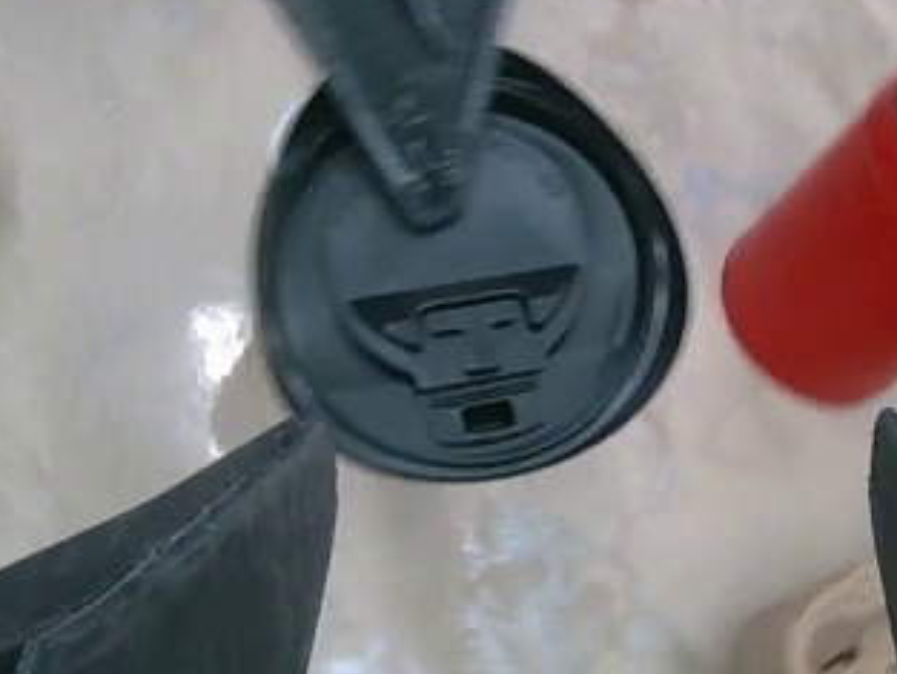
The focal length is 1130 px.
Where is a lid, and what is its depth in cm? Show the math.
Pixel: (477, 348)
Edge pixels: (258, 310), (675, 233)
Size in the image = √((675 − 258)² + (310 − 233)²) = 424 px
Actual size ≈ 8.8 cm
Distance = focal length × actual size / size in the image = 1130 × 8.8 / 424 = 23.5 cm
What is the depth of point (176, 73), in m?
0.500
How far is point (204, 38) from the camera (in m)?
0.514
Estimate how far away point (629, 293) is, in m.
0.242
